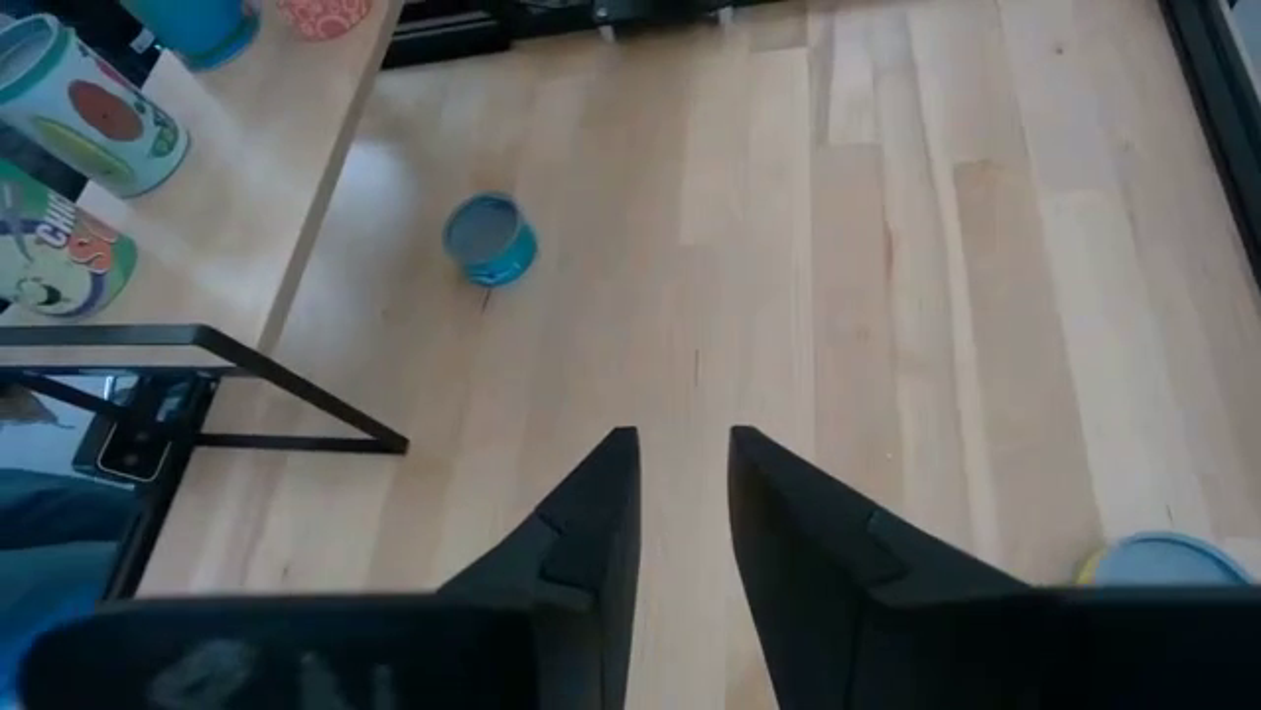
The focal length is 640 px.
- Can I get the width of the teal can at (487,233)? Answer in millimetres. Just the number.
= 60
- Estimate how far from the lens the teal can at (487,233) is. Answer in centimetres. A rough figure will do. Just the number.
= 48
